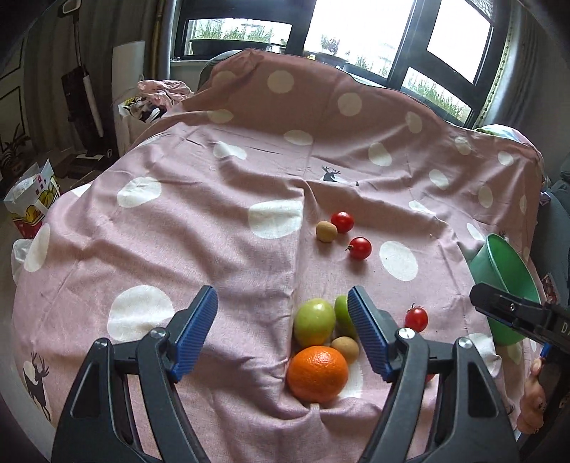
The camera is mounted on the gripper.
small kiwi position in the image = (345,349)
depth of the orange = 12.4 cm
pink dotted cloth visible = Y
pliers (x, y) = Not visible
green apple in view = Y
